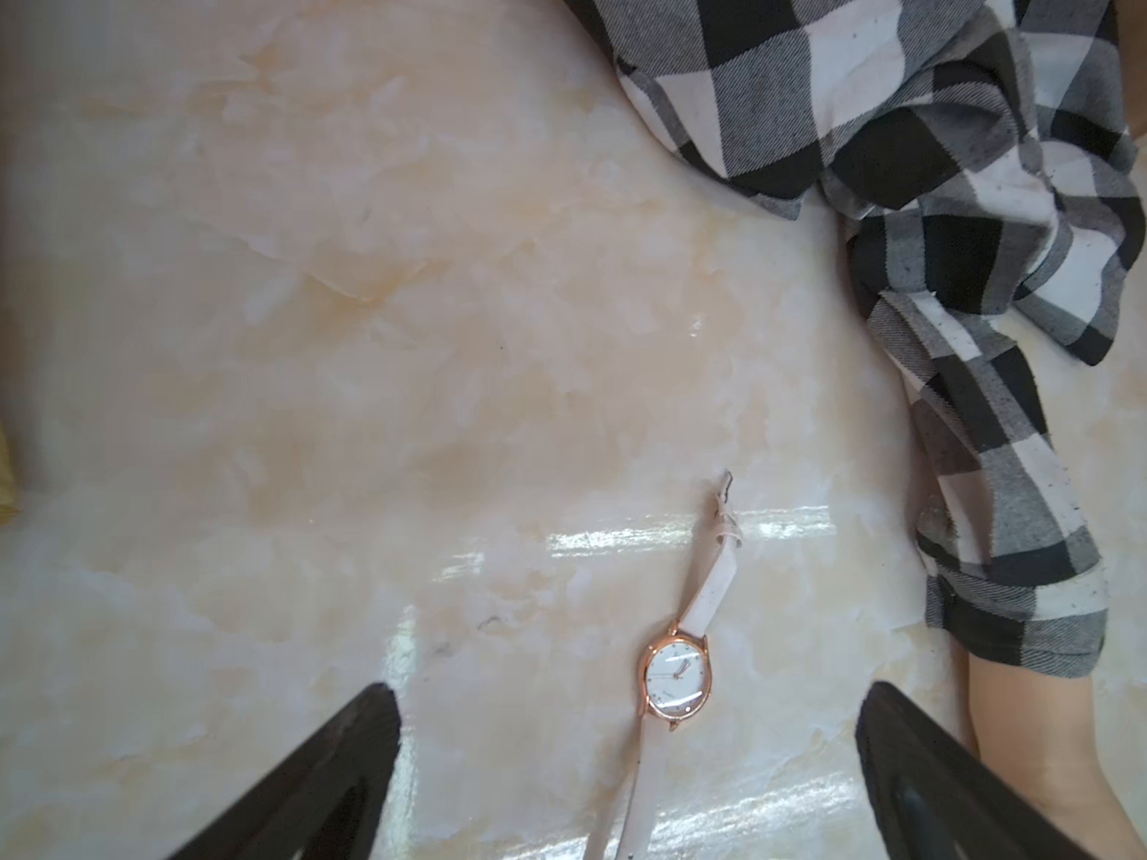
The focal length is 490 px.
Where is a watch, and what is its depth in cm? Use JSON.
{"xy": [673, 666], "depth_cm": 20.0}
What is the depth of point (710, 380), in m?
0.223
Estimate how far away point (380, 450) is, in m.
0.187
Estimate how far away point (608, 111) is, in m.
0.230
